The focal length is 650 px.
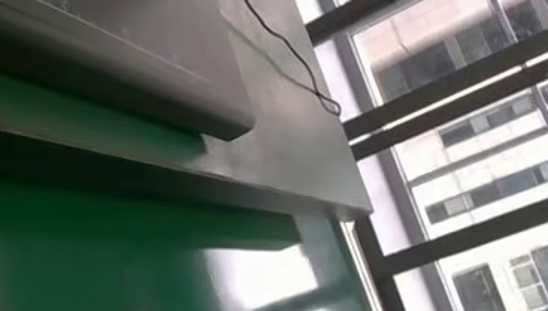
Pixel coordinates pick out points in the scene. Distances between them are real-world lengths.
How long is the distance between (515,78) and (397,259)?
0.770m

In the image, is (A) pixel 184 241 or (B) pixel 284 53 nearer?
(A) pixel 184 241

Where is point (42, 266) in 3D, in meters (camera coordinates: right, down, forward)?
(-0.119, 0.057, 0.318)

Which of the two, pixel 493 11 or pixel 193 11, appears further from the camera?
pixel 493 11

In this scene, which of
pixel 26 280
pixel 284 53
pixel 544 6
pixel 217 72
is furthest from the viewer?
pixel 544 6

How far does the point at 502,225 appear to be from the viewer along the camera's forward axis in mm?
2310

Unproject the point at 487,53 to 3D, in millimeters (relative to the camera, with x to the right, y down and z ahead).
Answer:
(759, -361, 2398)

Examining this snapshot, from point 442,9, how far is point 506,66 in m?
0.331

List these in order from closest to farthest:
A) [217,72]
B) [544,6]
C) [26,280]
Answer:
[26,280]
[217,72]
[544,6]

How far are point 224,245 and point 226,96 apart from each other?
0.135 m

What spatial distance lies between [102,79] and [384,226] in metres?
2.273

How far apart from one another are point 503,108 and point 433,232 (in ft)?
1.661

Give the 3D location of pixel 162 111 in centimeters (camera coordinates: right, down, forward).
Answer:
(-6.5, -2.5, 37.2)

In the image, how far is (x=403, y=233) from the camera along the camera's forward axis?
8.127 feet

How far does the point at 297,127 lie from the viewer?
0.625 m

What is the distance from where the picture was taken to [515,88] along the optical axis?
7.667ft

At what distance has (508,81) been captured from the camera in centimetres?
234.1

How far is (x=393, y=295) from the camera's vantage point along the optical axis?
2.473 m

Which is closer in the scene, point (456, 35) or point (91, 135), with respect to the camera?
point (91, 135)

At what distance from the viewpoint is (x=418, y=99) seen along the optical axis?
8.135ft

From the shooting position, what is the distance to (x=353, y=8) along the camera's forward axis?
103.57 inches

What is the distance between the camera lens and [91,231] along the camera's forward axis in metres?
0.365

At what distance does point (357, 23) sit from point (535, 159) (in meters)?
0.854
